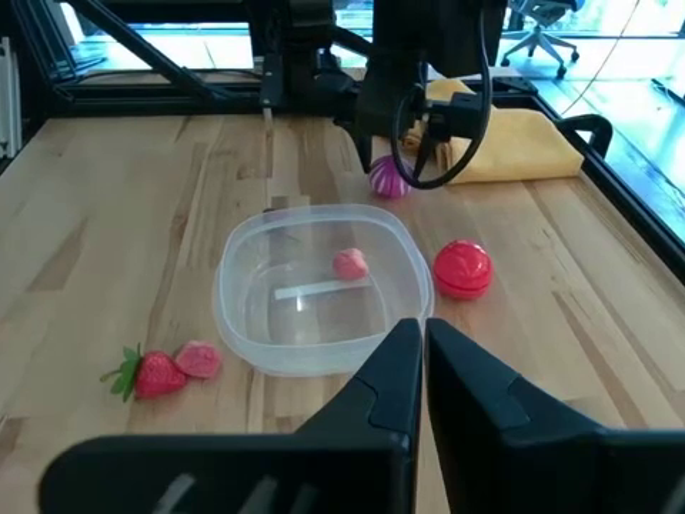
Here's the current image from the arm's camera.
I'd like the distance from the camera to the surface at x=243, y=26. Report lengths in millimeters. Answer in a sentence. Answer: The surface at x=243, y=26 appears at a camera distance of 1029 mm.
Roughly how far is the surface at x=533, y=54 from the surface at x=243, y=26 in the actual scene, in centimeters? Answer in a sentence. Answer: The Euclidean distance from the surface at x=533, y=54 to the surface at x=243, y=26 measures 310.7 cm.
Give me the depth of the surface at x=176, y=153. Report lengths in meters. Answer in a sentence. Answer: The surface at x=176, y=153 is at a depth of 0.625 m.
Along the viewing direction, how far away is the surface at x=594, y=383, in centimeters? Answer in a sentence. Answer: The surface at x=594, y=383 lies at roughly 35.4 cm from the camera.
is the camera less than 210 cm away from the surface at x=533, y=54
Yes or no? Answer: No.
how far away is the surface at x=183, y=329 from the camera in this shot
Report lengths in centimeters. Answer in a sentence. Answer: The camera sees the surface at x=183, y=329 at a depth of 40.2 cm.
